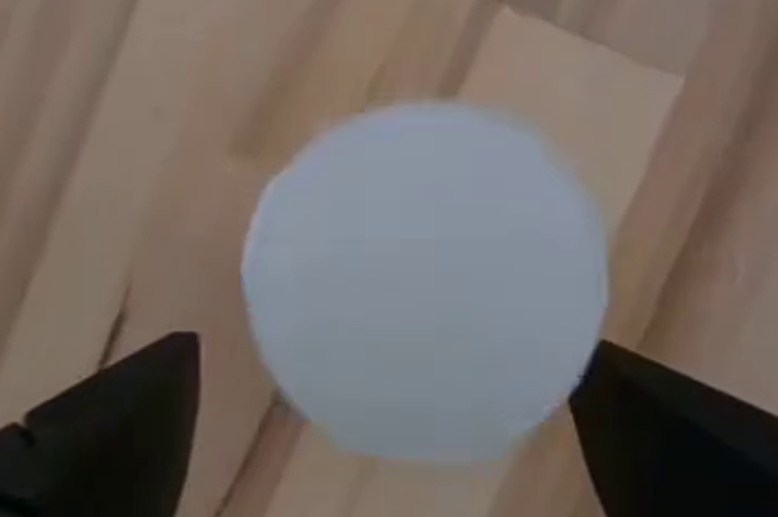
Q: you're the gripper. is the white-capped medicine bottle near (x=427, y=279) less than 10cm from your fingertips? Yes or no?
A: yes
